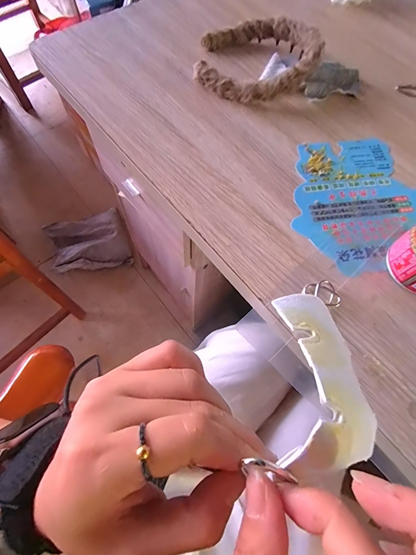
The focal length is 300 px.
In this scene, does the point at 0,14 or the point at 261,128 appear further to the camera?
the point at 0,14

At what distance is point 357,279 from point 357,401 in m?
0.189

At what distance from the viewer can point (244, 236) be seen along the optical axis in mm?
305

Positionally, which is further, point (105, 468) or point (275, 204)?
point (275, 204)

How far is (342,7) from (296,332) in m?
0.607

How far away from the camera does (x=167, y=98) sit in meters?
0.381

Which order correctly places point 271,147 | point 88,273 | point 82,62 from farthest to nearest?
point 88,273
point 82,62
point 271,147

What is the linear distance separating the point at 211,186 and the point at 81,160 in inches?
45.43

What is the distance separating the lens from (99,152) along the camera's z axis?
0.550 metres

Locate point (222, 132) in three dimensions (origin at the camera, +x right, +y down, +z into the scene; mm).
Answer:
(18, -173, 359)

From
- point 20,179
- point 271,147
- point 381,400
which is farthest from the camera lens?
point 20,179

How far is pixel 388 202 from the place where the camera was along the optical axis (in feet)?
1.091

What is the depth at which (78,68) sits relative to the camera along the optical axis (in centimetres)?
39.8

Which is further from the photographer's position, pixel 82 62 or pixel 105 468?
pixel 82 62

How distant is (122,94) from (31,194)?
1.098 meters

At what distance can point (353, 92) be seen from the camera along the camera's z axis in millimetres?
397

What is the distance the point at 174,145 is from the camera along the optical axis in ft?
1.134

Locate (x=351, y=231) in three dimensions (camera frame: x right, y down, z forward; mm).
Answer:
(151, -49, 316)

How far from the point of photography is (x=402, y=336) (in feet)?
0.903

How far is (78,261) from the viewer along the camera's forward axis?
1025mm

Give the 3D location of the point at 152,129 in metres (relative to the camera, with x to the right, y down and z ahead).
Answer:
(-0.065, -0.176, 0.357)

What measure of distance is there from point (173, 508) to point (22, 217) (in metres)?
1.425

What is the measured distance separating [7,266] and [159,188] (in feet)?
1.594
